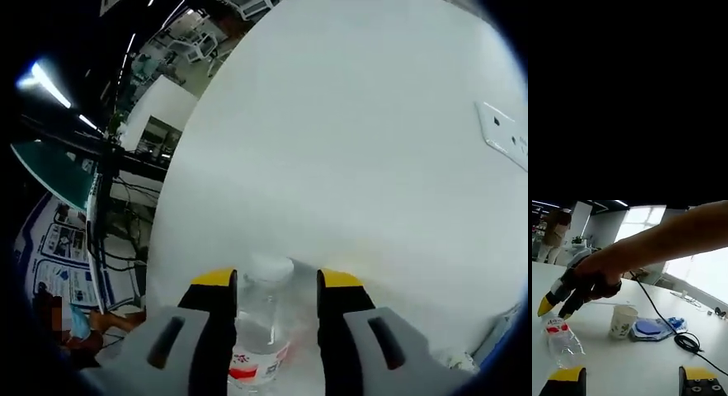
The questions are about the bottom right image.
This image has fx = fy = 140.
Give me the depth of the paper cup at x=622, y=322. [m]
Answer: about 0.368m
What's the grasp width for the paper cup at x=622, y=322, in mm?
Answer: about 56mm
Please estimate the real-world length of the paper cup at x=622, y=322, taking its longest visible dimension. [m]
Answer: about 0.100m
